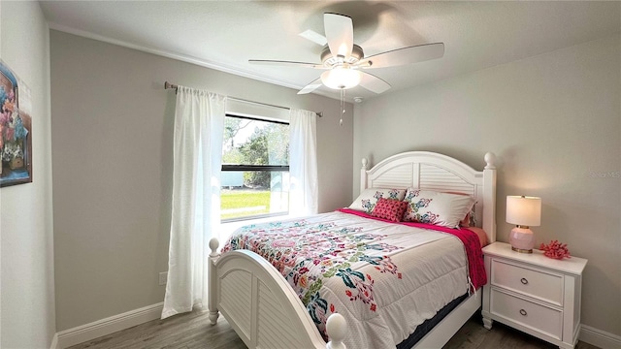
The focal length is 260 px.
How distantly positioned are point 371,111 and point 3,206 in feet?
12.0

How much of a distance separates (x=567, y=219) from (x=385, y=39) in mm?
2151

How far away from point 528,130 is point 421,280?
189 cm

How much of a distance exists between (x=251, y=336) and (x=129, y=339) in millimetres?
1136

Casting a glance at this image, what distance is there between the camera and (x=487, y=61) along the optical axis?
2504 millimetres

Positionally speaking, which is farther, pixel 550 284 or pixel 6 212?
pixel 550 284

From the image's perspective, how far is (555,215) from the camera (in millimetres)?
2262

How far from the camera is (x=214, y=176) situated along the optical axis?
2.64 metres

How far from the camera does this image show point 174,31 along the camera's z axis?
6.61ft

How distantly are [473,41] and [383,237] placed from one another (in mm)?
1750

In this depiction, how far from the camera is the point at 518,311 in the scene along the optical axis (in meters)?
2.08

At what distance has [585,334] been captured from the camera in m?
2.09

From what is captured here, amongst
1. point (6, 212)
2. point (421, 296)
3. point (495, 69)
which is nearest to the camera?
point (6, 212)

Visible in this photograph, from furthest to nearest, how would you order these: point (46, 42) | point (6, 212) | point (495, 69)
point (495, 69), point (46, 42), point (6, 212)

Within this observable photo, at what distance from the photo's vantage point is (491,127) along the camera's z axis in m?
2.65

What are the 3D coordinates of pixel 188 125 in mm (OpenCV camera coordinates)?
(-1144, -460, 2445)

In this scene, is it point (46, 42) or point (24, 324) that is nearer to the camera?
point (24, 324)

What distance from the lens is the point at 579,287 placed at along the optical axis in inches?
77.4

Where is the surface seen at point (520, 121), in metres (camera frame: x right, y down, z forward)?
(1.98, -0.50, 2.46)

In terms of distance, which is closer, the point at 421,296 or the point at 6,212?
the point at 6,212

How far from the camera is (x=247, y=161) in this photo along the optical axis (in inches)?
121

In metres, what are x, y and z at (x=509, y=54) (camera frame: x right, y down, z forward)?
(1.80, -1.08, 2.35)

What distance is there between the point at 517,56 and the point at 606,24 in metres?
0.56
